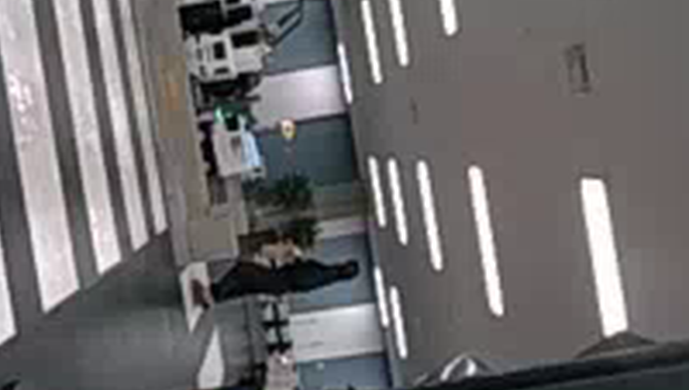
nearest pick (the point at 167,15, the point at 139,374): The point at 139,374
the point at 363,243 camera range: 15.26 metres
depth at the point at 508,143: 5.61 metres
lens-to-point at 308,63 distance: 14.77 metres
depth of the point at 494,284: 6.54 metres
camera depth of the point at 201,53: 8.97 metres
the point at 508,143–the point at 308,63 distance: 9.61 metres
direct distance the point at 363,243–the point at 167,15: 8.56 metres
